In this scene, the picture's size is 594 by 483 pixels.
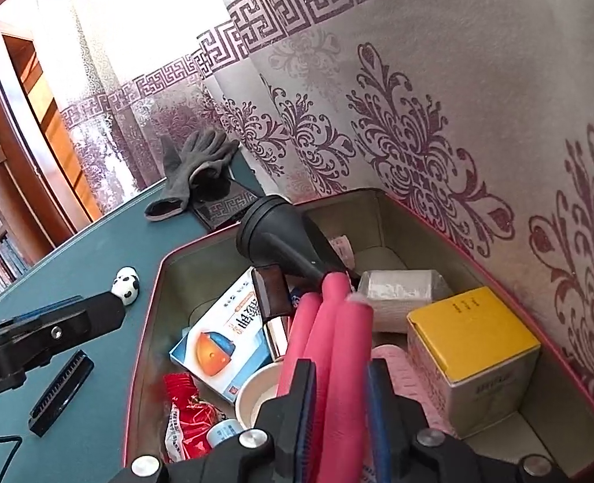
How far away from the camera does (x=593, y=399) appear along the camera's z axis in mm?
79

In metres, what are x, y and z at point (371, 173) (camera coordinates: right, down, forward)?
(0.053, -0.050, 0.254)

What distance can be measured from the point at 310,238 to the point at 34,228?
5.732 ft

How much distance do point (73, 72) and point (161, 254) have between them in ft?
1.764

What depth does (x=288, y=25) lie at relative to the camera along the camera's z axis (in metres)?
0.205

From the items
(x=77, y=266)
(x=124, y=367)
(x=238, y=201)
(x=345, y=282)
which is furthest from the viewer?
(x=77, y=266)

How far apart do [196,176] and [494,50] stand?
0.484 m

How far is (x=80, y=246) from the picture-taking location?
0.605 m

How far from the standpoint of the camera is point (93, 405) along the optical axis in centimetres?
25.4

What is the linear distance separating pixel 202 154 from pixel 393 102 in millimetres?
468

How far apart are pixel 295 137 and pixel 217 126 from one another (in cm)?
50.0

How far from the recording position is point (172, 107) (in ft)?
2.229

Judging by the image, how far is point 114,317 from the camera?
151 mm

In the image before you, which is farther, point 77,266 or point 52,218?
point 52,218

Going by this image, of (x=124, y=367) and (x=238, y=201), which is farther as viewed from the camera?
(x=238, y=201)

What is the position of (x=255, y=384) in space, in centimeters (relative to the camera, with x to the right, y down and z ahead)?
(-2.4, 7.7, 18.0)

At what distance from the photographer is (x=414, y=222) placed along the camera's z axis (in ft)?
0.717

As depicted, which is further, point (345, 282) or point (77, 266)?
point (77, 266)

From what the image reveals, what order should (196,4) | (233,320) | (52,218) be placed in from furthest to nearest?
(52,218), (196,4), (233,320)

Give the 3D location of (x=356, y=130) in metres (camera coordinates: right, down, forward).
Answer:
(0.037, -0.073, 0.223)

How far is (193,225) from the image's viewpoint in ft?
1.499

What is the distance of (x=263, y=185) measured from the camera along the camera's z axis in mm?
476

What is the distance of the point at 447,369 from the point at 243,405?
0.108 m
